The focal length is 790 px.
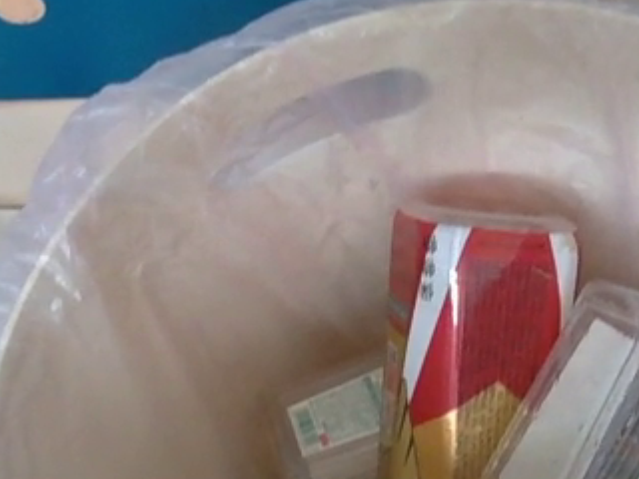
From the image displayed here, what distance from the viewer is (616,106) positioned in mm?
270

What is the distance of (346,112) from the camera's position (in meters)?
0.29

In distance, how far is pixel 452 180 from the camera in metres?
0.33

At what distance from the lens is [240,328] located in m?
0.35

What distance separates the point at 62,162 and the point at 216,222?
68 mm

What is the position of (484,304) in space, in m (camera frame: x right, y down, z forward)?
(0.060, 0.023, 0.289)

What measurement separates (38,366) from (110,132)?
7.5cm

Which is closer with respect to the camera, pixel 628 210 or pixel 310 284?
pixel 628 210

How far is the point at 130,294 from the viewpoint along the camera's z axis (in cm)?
26.8

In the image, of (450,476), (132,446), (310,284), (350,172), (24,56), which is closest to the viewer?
(132,446)

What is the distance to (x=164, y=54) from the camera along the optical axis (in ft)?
1.49

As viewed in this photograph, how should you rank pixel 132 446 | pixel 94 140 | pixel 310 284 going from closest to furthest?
pixel 94 140, pixel 132 446, pixel 310 284

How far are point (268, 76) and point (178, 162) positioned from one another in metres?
0.04

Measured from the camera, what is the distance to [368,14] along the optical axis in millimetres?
257

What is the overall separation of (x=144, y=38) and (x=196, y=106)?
0.21 metres

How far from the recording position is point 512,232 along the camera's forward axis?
0.942ft

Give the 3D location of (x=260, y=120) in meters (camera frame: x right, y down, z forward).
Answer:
(-0.021, -0.043, 0.279)

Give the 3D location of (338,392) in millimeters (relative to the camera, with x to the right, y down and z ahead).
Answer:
(9, 72, 381)

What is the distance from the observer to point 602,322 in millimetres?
278

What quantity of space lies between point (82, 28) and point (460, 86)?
0.828 feet

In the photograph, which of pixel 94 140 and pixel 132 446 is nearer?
pixel 94 140

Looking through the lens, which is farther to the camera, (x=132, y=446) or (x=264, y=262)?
(x=264, y=262)

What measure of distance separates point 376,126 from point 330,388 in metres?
0.14
